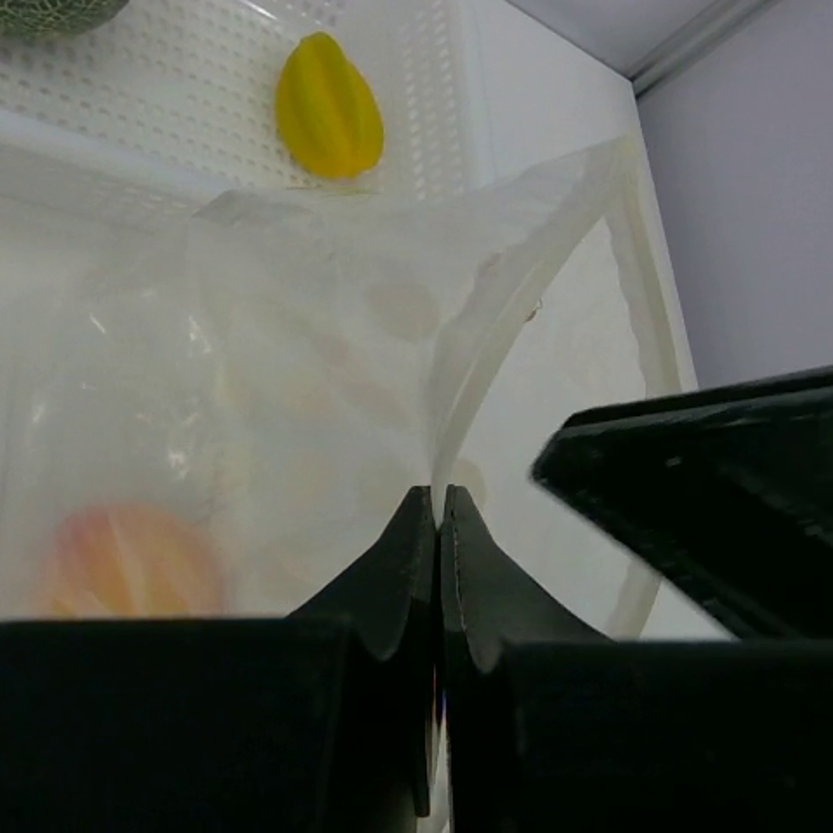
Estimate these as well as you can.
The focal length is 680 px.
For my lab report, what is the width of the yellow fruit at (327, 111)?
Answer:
about 65 millimeters
